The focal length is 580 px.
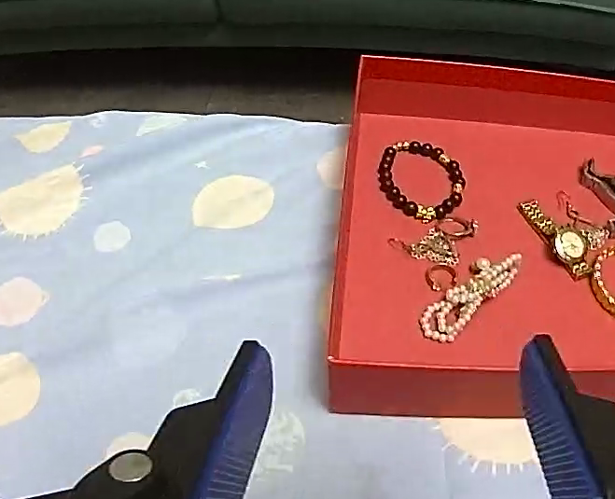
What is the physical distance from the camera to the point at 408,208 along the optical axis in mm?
344

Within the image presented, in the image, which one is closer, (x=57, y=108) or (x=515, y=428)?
(x=515, y=428)

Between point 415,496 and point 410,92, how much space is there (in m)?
0.275

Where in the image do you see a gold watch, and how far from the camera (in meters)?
(565, 242), 0.311 meters

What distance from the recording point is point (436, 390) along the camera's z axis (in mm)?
236

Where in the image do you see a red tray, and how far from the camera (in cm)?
[489,388], 23.1 cm

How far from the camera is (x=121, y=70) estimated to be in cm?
119.6

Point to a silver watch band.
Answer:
(611, 187)

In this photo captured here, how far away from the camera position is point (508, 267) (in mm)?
296

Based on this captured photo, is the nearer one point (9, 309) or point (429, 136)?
point (9, 309)

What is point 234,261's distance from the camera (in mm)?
326

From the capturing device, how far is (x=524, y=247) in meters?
0.327

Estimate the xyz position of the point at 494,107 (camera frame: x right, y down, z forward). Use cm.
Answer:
(13.4, -10.3, 39.5)

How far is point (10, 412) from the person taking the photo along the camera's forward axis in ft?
0.863

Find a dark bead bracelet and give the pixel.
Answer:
(422, 182)

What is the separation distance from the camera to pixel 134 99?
44.23 inches

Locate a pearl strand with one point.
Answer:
(471, 298)

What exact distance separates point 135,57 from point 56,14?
369mm

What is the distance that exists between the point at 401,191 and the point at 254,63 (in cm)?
92.2

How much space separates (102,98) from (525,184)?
1.002 metres

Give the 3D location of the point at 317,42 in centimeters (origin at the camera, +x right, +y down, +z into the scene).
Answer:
(1.1, -33.9, 91.2)

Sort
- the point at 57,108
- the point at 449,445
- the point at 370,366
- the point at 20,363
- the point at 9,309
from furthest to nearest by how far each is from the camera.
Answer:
1. the point at 57,108
2. the point at 9,309
3. the point at 20,363
4. the point at 449,445
5. the point at 370,366
